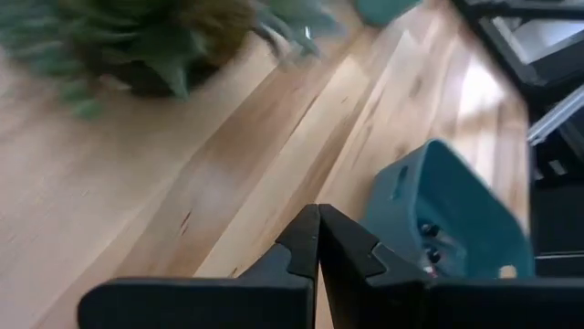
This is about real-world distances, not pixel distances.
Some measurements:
Q: How far is pixel (210, 31) located from pixel (95, 131)?
A: 0.085 m.
Q: Pixel (62, 222) nearer to the lens than pixel (502, 64)? Answer yes or no.
A: Yes.
Q: Tell me how far into the scene pixel (142, 70) sits, measured from the camera.
A: 0.173 m.
Q: Could you tell me how far apart pixel (502, 64) and pixel (233, 256) really are?
A: 0.637 m.
Q: What's the depth to pixel (95, 131)?
A: 0.160 m.
Q: Pixel (210, 31) — depth?
A: 0.172 m.
Q: I'd like to know which is nearer the camera: pixel (297, 121) or pixel (233, 256).
A: Pixel (233, 256).
